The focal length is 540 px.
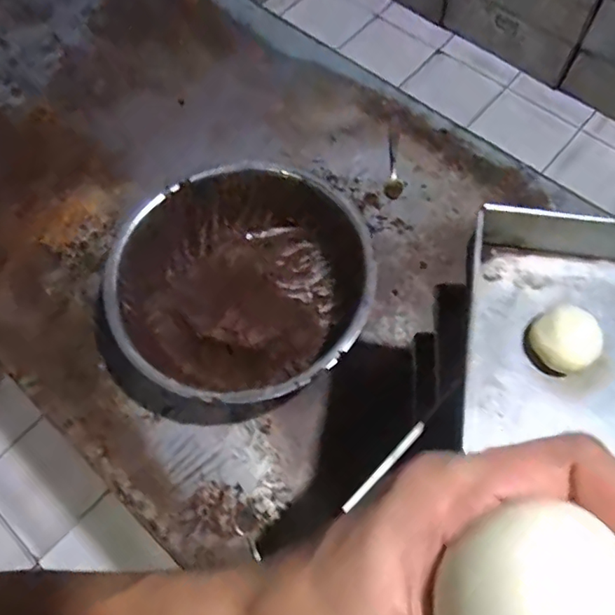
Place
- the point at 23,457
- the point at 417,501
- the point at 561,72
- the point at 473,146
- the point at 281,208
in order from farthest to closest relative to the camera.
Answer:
the point at 561,72 > the point at 23,457 > the point at 473,146 > the point at 281,208 > the point at 417,501

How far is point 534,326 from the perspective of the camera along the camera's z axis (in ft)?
1.52

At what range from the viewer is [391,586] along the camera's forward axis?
0.16 metres

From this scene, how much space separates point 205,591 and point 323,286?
0.65 metres

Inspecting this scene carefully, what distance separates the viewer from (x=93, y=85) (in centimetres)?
111.8

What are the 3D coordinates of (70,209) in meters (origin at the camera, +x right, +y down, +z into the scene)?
(-0.417, -0.172, 0.944)

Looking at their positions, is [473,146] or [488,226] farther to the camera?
[473,146]

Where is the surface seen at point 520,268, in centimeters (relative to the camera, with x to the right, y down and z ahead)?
(19.8, -3.6, 50.1)

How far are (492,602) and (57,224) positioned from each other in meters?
0.96

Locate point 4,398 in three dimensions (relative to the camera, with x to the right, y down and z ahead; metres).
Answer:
(-0.940, 0.284, 1.667)

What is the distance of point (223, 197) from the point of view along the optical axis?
0.82 m

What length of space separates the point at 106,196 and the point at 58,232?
103 millimetres

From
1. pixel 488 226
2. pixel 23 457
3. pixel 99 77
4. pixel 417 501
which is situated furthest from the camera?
pixel 23 457

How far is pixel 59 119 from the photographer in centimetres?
112.5

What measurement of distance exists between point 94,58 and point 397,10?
5.512 feet

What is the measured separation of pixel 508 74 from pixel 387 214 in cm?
162.9

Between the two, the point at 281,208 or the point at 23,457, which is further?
the point at 23,457

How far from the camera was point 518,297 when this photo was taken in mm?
491

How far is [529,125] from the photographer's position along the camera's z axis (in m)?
2.12

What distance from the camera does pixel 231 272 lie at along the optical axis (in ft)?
2.85

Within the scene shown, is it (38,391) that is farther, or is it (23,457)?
(23,457)

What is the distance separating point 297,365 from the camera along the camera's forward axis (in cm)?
73.7

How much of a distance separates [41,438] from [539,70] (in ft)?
7.30
